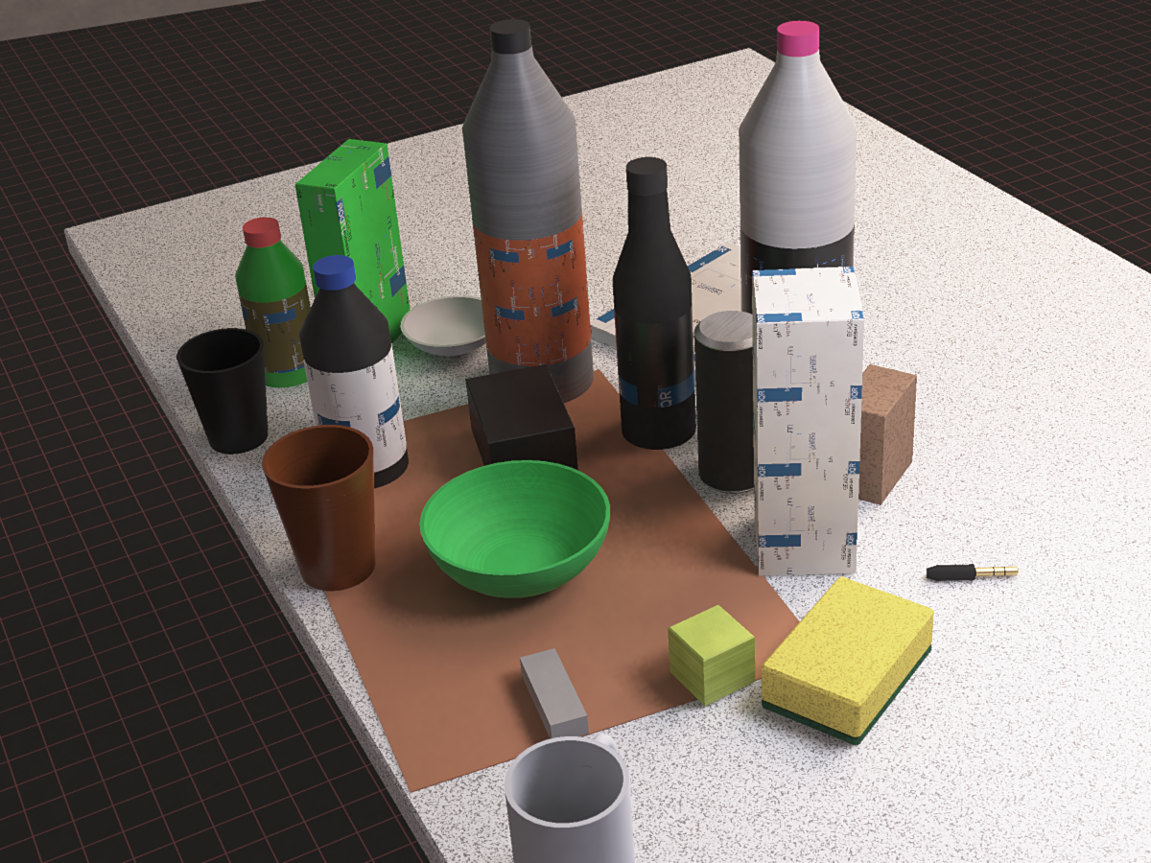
What is the true 3D distance from the bottle @ x=528, y=218 to the point at x=602, y=279? Tell me briefly.
I'd say 1 ft.
The can @ x=725, y=401 is how far from the camera? Tell me briefly.
Looks like 4 ft.
Depth estimate for the cup @ x=229, y=390, please. Tell me briefly.
I'd say 4 ft.
Work out how far the point at x=880, y=329 is from the camera's viewpoint. Tell me briefly.
Depth: 5 ft.
